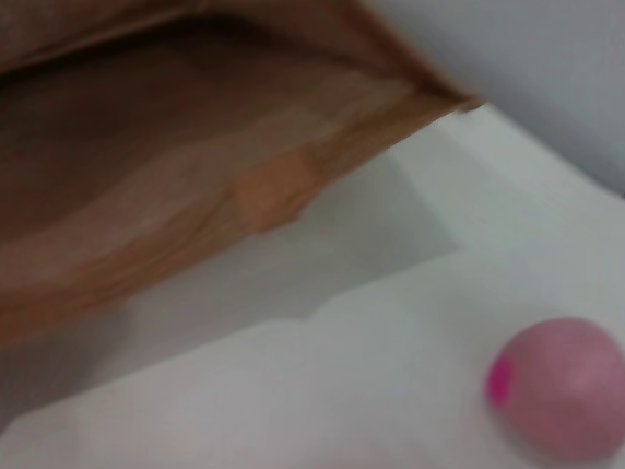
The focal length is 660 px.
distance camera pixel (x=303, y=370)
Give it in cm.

Pixel (x=303, y=370) sits about 32.4 centimetres away.

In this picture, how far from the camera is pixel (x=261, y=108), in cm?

The depth is 40.9 centimetres.

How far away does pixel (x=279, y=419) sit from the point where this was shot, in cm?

It's roughly 30.7 centimetres from the lens.

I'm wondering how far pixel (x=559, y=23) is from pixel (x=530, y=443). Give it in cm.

roughly 25.3 centimetres

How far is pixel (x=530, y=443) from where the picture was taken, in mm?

I'd estimate 316 millimetres.

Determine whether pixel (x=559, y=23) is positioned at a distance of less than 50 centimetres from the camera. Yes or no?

yes

